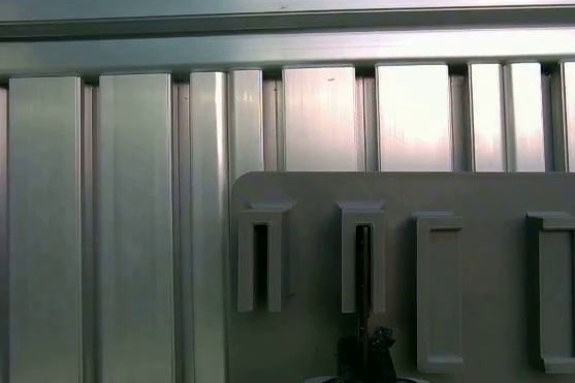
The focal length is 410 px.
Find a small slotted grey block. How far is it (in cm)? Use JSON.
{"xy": [558, 272], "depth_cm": 15.5}
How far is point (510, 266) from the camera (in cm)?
16.4
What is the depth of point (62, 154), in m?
0.173
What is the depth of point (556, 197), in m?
0.165
